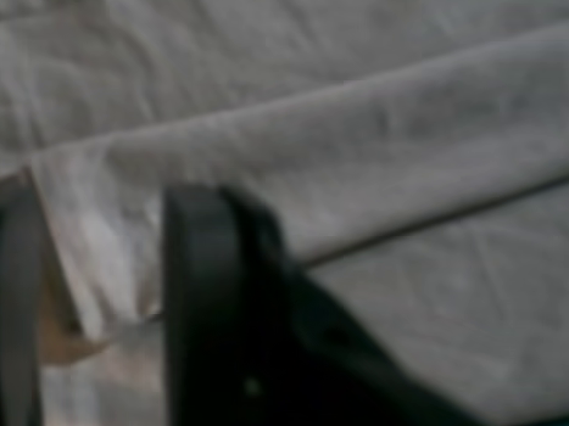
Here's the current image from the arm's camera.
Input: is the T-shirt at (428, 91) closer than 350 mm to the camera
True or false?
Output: True.
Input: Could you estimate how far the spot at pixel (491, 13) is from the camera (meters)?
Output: About 0.260 m.
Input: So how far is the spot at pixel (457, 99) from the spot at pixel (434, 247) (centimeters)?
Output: About 5.2 cm.
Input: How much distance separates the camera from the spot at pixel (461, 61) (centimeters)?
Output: About 25.5 cm.
